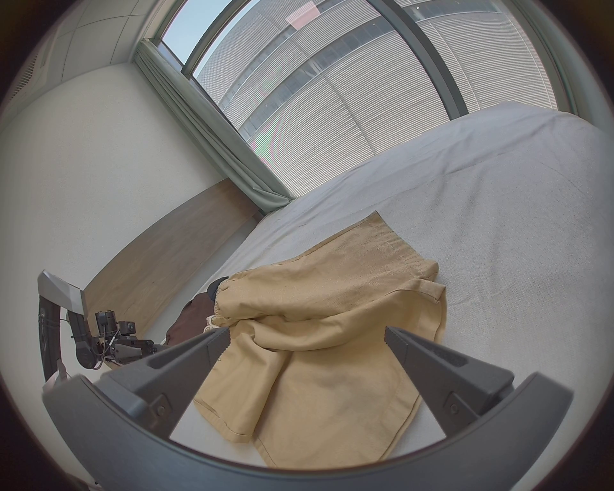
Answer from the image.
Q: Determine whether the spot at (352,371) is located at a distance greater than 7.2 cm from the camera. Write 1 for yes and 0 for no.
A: 1
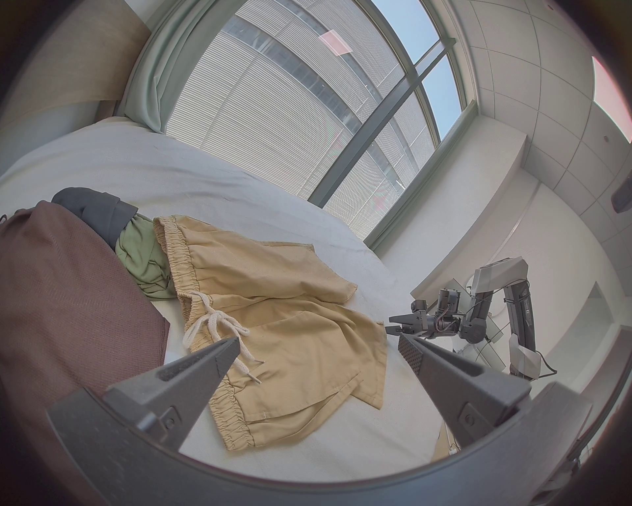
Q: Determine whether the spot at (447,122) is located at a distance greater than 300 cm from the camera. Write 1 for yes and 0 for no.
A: 0
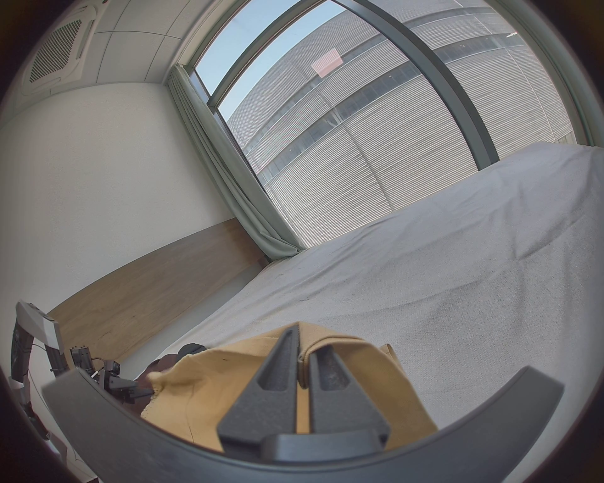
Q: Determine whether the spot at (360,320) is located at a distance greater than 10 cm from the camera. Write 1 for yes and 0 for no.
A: 1
